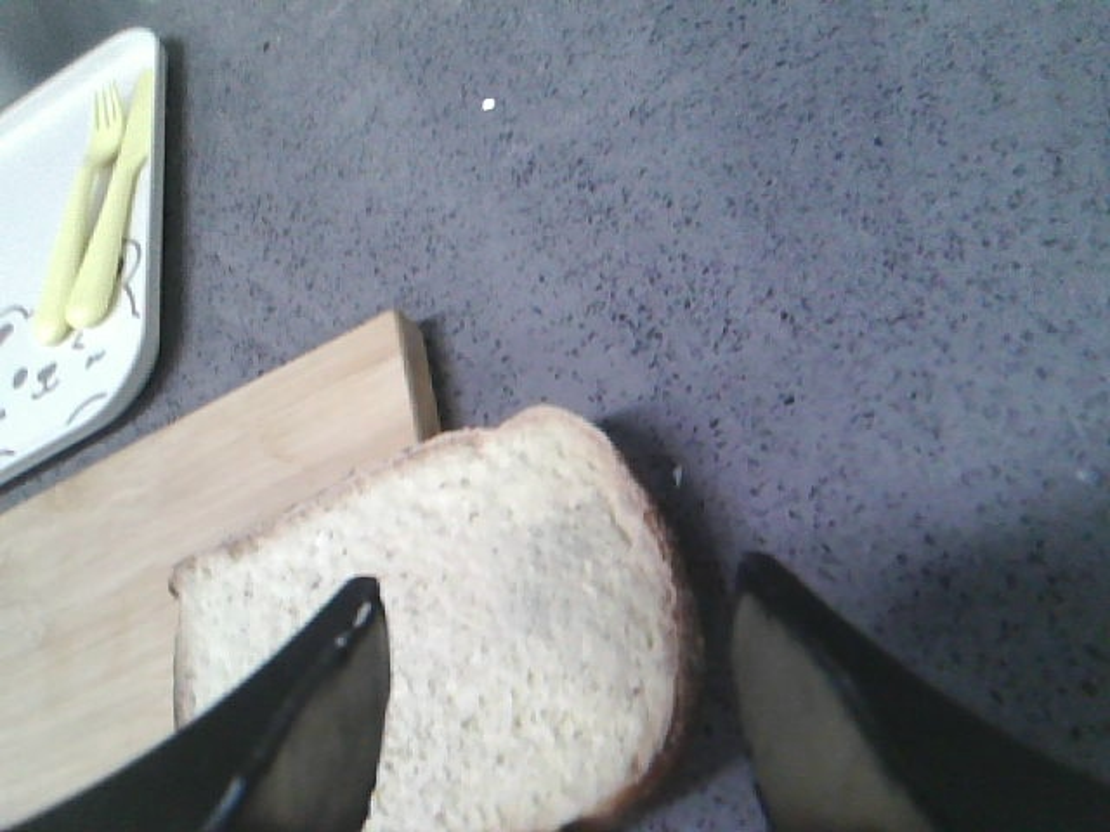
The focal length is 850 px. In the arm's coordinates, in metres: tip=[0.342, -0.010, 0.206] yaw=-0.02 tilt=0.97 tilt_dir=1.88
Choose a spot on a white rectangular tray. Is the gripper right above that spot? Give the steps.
White rectangular tray: at (63, 390)
Where the gripper would land: (765, 740)
Gap right in the picture ≈ -0.280 m
Gap up in the picture ≈ 0.162 m
Picture right, in the arm's axes = (cos(yaw), sin(yaw)) = (cos(-0.02), sin(-0.02)) = (1.000, -0.020)
Picture up, in the arm's axes = (-sin(yaw), cos(yaw)) = (0.020, 1.000)
Move = gap right × picture right + gap up × picture up = -0.280 × (1.000, -0.020) + 0.162 × (0.020, 1.000) = (-0.277, 0.168) m
Target = tip + move = (0.342, -0.010) + (-0.277, 0.168) = (0.065, 0.158) m
Distance to move = √((-0.277)² + 0.168²) = 0.324 m
Lined up (within 0.02 m)? 0.324 ≥ 0.02, so no
